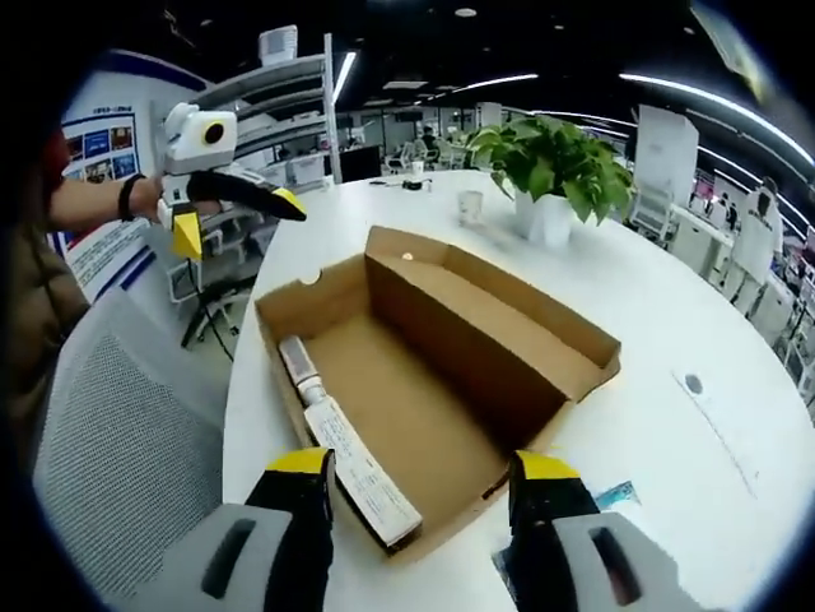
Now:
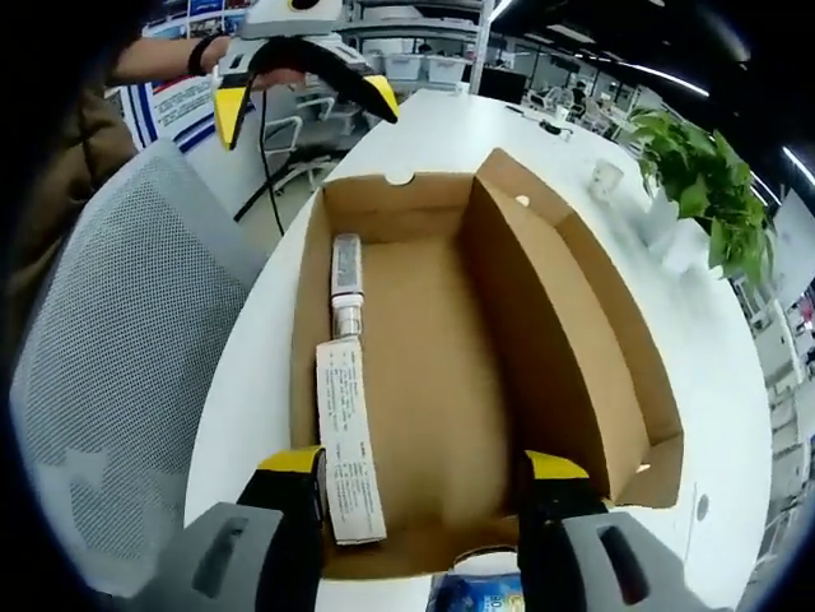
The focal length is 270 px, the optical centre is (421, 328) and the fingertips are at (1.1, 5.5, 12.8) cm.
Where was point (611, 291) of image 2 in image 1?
[509, 288]
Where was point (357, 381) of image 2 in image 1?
[343, 422]
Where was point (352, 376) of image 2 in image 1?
[338, 420]
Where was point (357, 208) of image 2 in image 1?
[287, 314]
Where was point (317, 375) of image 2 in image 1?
[313, 430]
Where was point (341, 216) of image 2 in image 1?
[277, 324]
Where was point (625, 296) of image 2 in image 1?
[521, 285]
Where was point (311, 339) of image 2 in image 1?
[298, 410]
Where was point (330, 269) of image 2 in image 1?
[286, 367]
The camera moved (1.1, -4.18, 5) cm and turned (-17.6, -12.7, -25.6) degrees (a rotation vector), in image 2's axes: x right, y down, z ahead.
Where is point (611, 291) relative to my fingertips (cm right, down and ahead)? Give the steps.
Same point in image 1: (509, 288)
Lens distortion: too large to triangulate
Depth ≈ 24.1 cm
Right of the camera ≈ 21.0 cm
Down from the camera ≈ -4.1 cm
From the fingertips = (right, down, depth) - fingertips = (21.0, -4.1, 24.1) - (1.1, 5.5, 12.8) = (19.9, -9.6, 11.3) cm
Between the fingers? no
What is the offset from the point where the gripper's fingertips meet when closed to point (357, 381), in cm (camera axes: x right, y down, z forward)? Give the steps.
Same point in image 1: (343, 422)
Lens distortion: small
Without the rotation = (343, 422) rotated by (17.6, 12.7, 25.6) degrees = (393, 309)
Parallax in y = 309 - 381 = -72 px
Pixels from centre = 309 - 328 = -19 px
Depth = (focal length × move down - pixels from centre × move ahead) / parallax = (270 × (-4.18) - (-19) × 5) / (-72) = (-1128.6 - (-95)) / (-72) = -1033.6 / (-72) = 14.4 cm
Right of the camera = (x - centre x) × depth / focal length = (357 - 421) × 14.4 / 270 = -3.4 cm
Down from the camera = (y - centre y) × depth / focal length = (381 - 328) × 14.4 / 270 = 2.8 cm
From the fingertips = (right, down, depth) - fingertips = (-3.4, 2.8, 14.4) - (1.1, 5.5, 12.8) = (-4.5, -2.7, 1.6) cm
Between the fingers? no
